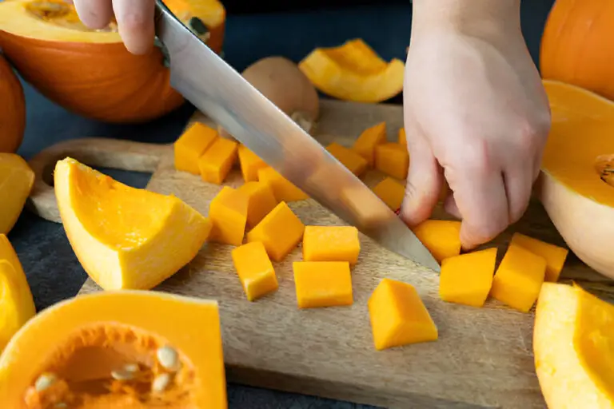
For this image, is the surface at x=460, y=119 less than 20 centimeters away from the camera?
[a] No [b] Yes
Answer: [a] No
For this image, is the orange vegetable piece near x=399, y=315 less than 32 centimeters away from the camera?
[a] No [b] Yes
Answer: [a] No
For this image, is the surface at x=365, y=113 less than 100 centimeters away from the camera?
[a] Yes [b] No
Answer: [a] Yes
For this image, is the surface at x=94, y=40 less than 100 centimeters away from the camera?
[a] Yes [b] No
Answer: [a] Yes
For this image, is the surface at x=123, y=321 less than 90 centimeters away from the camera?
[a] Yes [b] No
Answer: [a] Yes
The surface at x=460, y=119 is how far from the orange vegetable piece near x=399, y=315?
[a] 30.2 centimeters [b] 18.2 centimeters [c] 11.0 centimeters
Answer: [c] 11.0 centimeters
